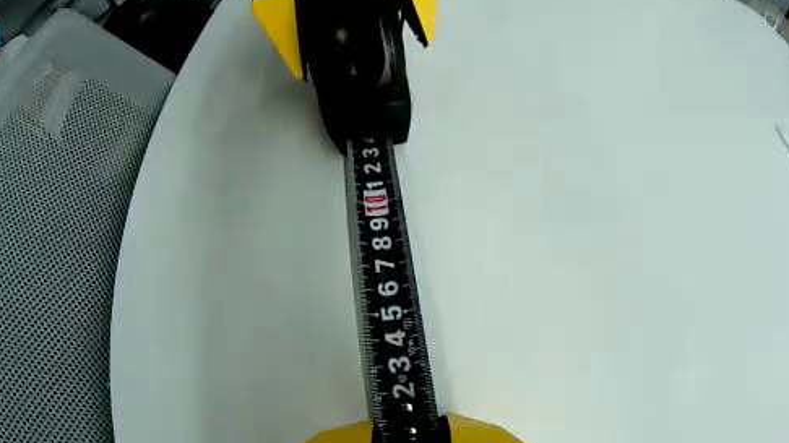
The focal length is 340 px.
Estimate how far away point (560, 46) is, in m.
0.203
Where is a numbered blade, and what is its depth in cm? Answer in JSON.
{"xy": [400, 390], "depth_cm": 11.8}
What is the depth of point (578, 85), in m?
0.186
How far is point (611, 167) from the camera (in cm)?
16.2
